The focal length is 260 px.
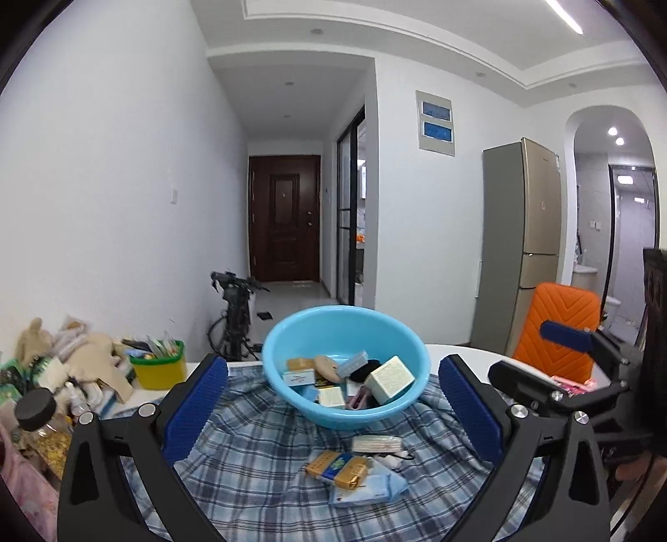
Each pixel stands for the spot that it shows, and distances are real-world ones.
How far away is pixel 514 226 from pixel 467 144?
758 mm

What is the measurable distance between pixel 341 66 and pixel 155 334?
2.297 m

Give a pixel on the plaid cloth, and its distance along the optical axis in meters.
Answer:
(259,450), 0.337 meters

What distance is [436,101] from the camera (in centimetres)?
151.0

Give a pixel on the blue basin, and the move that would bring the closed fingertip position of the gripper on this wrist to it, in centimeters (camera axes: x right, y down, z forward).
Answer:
[292,334], offset (-8.5, 7.5, 39.4)

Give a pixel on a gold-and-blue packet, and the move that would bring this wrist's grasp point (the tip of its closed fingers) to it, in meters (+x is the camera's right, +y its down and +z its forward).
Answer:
(338, 467), offset (0.007, 0.224, 0.159)

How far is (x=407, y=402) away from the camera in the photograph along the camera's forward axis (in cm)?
34.6

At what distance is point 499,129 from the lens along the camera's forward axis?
1639 mm

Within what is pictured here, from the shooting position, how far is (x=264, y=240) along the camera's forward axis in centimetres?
419.9

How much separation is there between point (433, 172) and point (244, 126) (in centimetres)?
281.9

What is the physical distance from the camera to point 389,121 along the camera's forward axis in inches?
59.67

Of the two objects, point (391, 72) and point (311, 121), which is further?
point (311, 121)

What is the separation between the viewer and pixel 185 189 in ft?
4.421

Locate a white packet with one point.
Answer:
(377,444)

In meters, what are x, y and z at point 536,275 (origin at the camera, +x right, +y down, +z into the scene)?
(1.491, -0.047, 1.444)

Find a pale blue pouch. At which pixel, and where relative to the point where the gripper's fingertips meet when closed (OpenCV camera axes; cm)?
(369, 492), offset (4.8, 24.1, 11.8)

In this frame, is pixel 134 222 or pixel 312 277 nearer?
pixel 134 222

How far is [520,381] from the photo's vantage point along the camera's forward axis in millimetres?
105

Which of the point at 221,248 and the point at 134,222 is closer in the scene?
the point at 134,222

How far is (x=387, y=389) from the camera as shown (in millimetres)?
393

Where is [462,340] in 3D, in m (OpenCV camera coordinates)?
(1.167, 0.527, 2.067)

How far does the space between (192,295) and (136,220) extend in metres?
0.806
